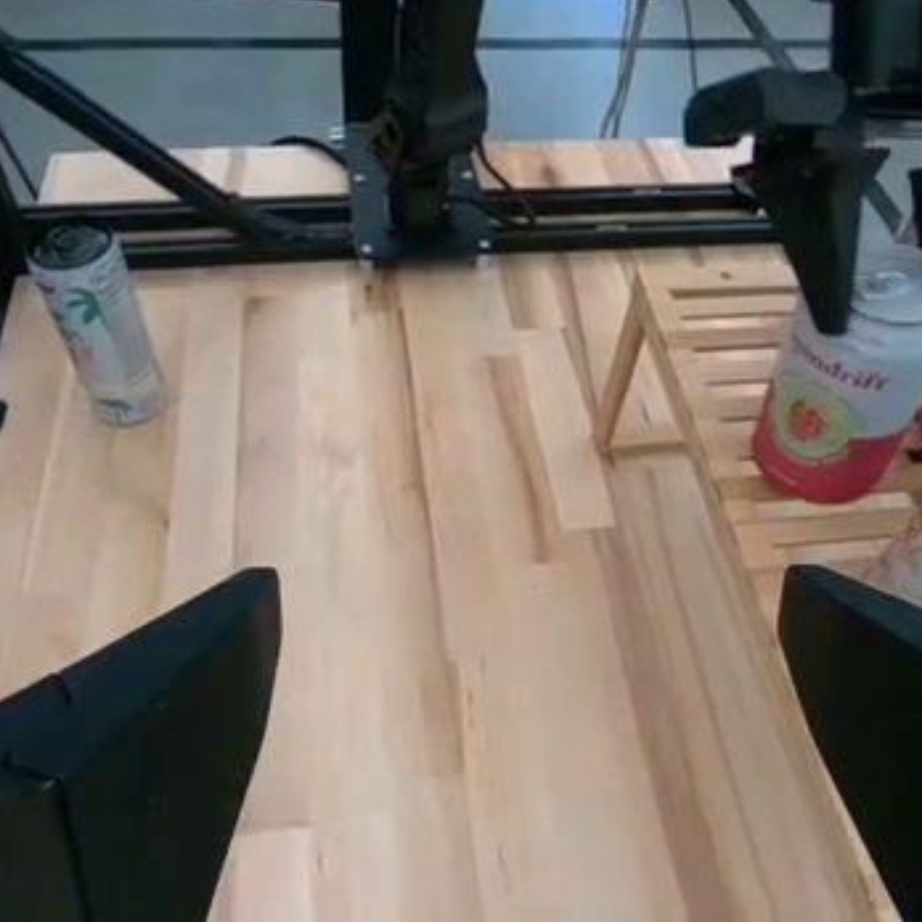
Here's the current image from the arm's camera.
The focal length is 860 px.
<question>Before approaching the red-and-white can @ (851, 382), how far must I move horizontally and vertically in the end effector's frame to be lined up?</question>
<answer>Right 0.157 metres, down 0.045 metres.</answer>
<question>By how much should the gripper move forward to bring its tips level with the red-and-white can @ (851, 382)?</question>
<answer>~0.256 metres.</answer>
